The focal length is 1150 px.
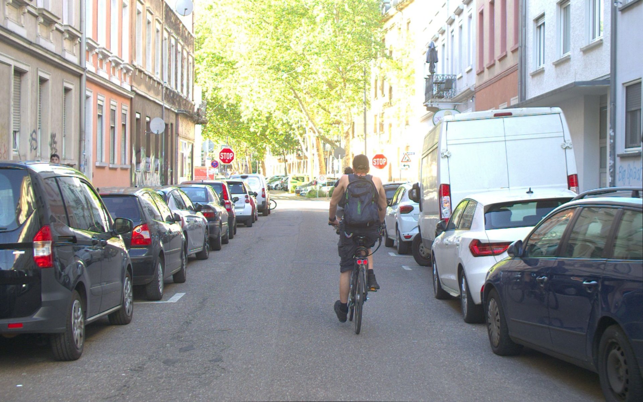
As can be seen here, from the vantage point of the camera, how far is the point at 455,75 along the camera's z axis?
47.6 meters

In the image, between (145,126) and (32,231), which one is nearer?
(32,231)

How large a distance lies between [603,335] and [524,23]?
25.1 meters

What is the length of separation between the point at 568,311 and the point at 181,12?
4321 centimetres

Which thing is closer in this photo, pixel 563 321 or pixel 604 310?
pixel 604 310

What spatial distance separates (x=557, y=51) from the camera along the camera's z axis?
27634 millimetres

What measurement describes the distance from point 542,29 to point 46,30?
12478 mm

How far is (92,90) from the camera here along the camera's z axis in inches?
1210

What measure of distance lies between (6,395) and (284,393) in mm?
2040

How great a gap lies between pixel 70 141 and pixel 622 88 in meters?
13.7

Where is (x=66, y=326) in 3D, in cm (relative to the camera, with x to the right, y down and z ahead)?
(-204, 104, 925)

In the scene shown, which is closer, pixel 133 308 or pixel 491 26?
pixel 133 308

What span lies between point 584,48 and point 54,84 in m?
12.2

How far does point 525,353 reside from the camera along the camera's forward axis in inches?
395

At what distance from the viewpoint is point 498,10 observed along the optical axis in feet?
121

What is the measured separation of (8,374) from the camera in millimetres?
9237

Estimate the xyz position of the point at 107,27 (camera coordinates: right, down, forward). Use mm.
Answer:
(-6131, -4866, 33169)

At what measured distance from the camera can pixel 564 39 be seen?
26858mm

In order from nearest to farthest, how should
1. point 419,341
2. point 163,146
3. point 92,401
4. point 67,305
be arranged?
1. point 92,401
2. point 67,305
3. point 419,341
4. point 163,146

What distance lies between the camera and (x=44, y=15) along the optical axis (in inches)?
1007

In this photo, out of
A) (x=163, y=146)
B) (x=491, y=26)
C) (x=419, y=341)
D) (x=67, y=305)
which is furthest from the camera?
(x=163, y=146)

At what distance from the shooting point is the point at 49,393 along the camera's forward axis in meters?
8.40

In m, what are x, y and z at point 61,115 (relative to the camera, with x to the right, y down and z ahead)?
(-6.12, -1.93, 27.26)
